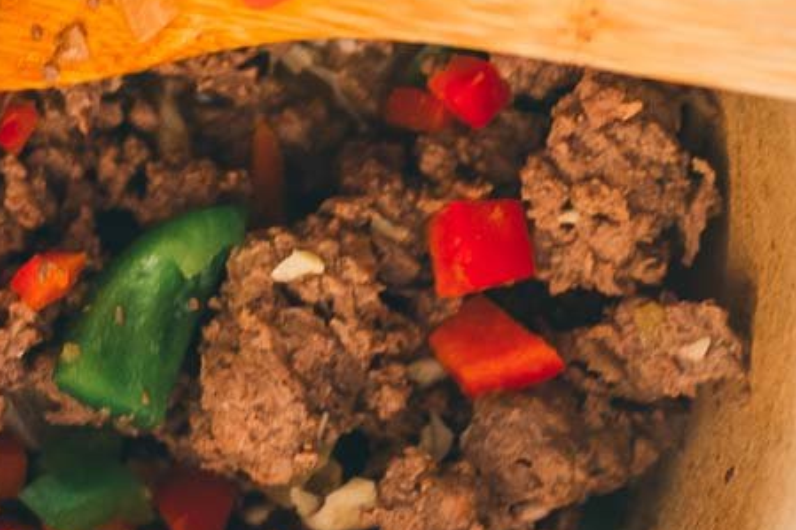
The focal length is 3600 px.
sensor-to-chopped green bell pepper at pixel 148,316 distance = 48.6 centimetres.
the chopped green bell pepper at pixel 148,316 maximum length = 3.1 centimetres.
